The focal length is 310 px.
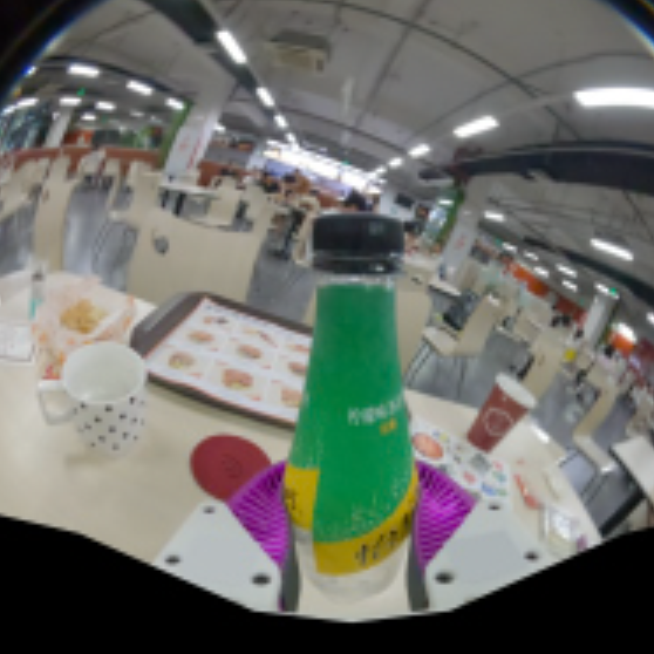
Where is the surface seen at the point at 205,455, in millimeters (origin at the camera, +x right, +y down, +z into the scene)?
(-129, 131, 283)

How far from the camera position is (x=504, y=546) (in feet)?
0.191

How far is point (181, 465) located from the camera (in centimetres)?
25.8

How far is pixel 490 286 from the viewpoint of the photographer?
213.43 inches

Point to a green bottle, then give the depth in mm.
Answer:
[356,402], 89 mm

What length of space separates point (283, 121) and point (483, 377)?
6431 millimetres

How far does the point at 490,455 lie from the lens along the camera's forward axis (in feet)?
1.497

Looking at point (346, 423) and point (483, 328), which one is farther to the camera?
point (483, 328)

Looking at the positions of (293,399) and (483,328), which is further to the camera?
(483,328)

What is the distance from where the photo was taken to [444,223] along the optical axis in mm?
5751

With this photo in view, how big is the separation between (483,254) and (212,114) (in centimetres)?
686.0

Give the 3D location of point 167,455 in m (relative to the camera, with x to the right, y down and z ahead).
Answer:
(-0.165, 0.126, 0.260)

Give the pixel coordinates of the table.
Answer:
(65,479)

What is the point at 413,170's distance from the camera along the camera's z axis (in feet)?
21.281

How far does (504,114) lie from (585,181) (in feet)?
4.624

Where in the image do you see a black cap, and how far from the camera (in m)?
(356, 244), 0.084 m

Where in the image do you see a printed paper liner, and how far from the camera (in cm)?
[233,353], 46.3 cm

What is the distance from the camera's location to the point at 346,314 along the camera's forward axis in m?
0.088

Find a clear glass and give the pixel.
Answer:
(12, 318)

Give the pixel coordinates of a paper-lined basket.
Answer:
(89, 314)

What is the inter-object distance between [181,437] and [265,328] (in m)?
0.311

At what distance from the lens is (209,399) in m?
0.349
